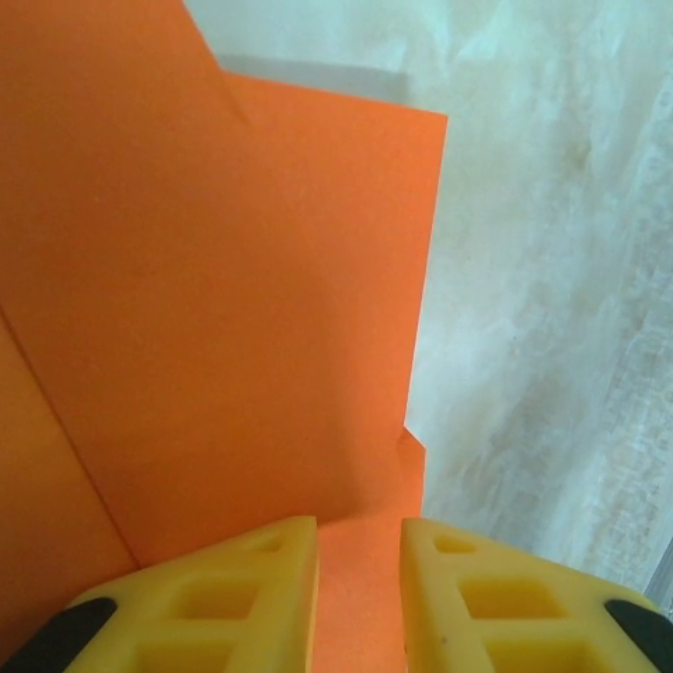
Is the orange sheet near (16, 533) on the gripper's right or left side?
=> Left.
